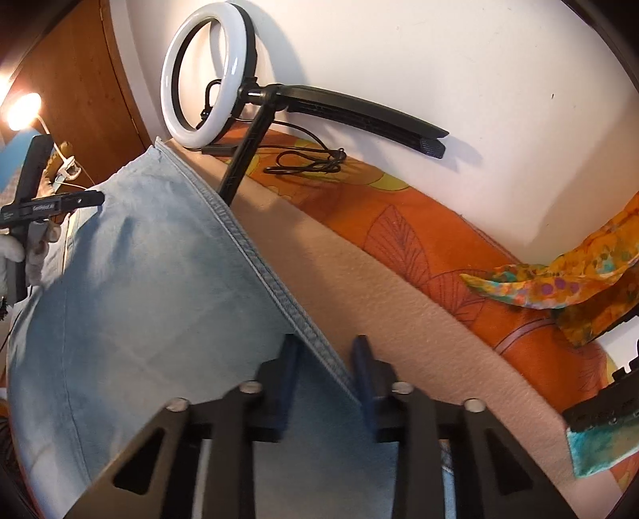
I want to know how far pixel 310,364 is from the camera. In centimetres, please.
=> 11.2
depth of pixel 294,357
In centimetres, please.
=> 9.8
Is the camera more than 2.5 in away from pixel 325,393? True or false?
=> True
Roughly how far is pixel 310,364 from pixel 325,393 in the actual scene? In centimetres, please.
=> 1.5
